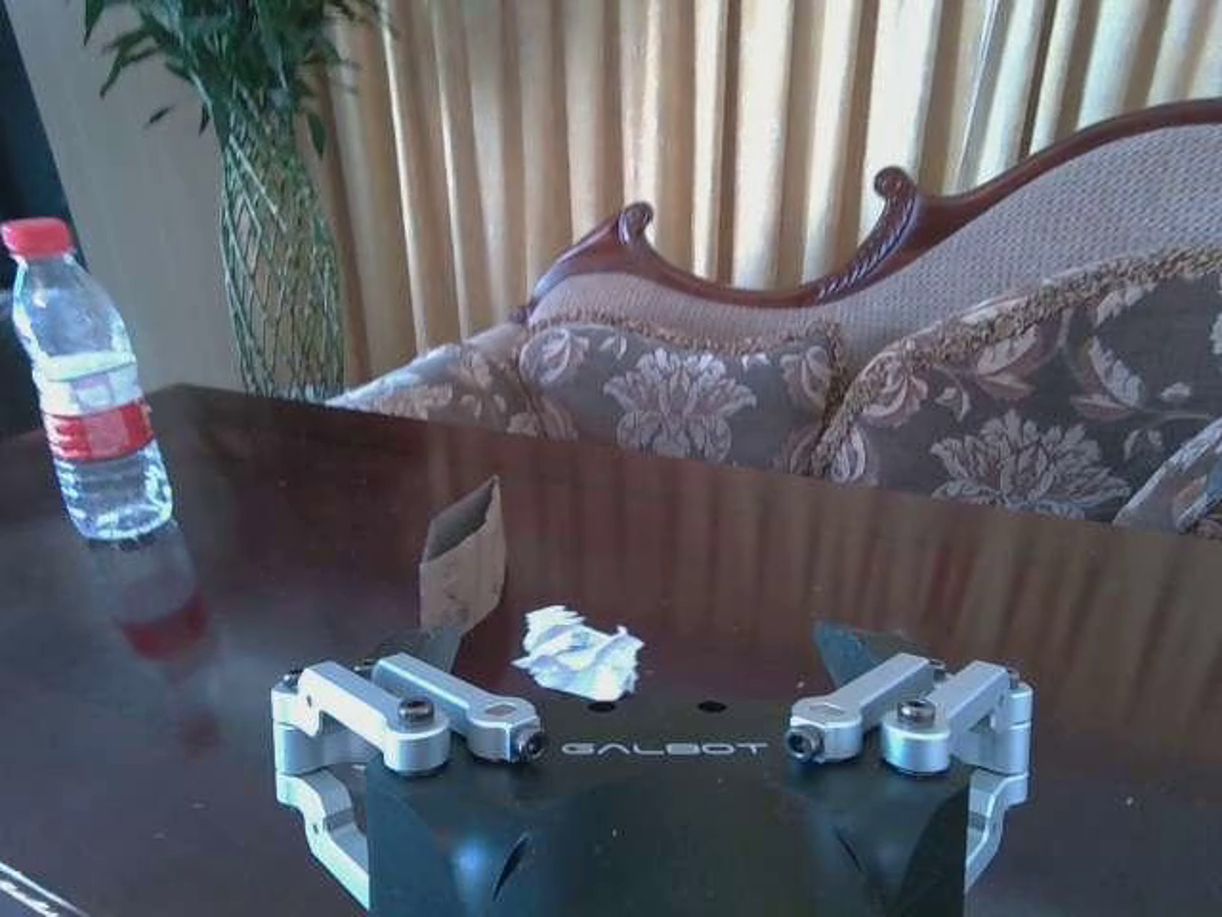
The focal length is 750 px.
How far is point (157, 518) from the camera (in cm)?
51.9
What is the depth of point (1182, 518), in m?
0.95
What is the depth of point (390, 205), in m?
2.61
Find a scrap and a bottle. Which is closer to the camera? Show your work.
Scrap: pixel (575, 654), depth ≈ 35.2 cm
Bottle: pixel (84, 381), depth ≈ 46.3 cm
Depths: 35.2 < 46.3
Answer: scrap
